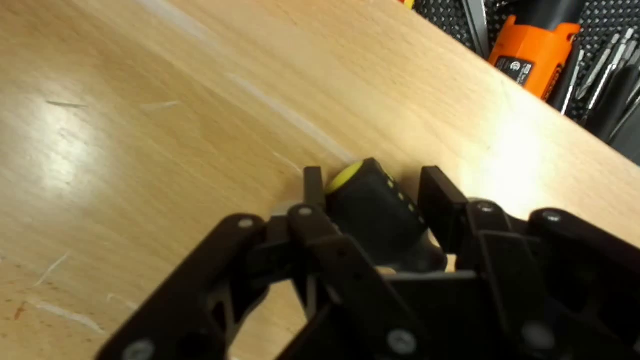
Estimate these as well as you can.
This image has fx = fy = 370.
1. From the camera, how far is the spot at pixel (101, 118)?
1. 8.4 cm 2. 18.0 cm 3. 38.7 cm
2
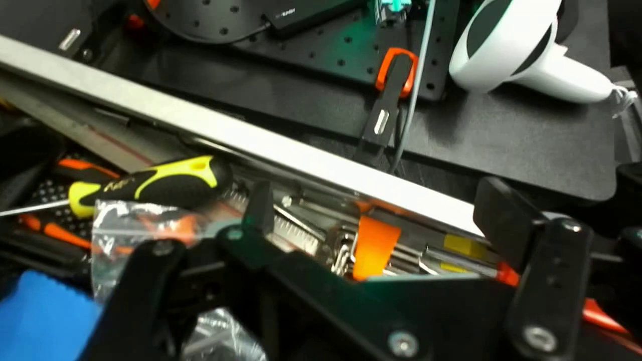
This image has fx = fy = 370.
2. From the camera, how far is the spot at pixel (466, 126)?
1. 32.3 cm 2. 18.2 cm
1
